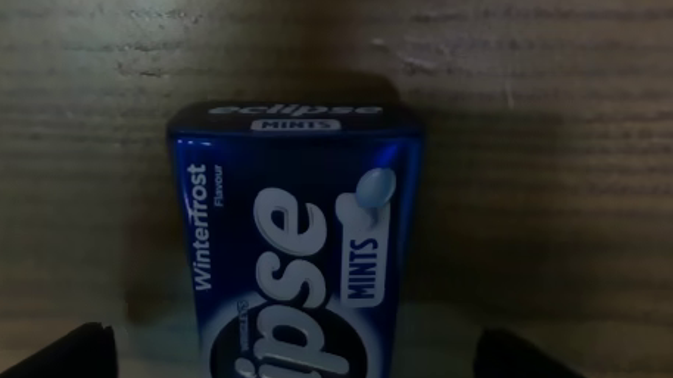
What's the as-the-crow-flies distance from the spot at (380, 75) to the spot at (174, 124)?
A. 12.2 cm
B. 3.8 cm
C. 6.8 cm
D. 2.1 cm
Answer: B. 3.8 cm
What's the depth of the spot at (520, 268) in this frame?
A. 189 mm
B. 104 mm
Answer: B. 104 mm
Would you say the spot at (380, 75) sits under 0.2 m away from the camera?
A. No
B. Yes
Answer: B. Yes
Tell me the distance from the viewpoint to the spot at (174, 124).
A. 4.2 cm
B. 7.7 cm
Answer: B. 7.7 cm
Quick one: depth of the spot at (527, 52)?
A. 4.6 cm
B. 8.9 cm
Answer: B. 8.9 cm
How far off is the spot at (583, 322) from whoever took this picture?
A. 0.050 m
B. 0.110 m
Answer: B. 0.110 m
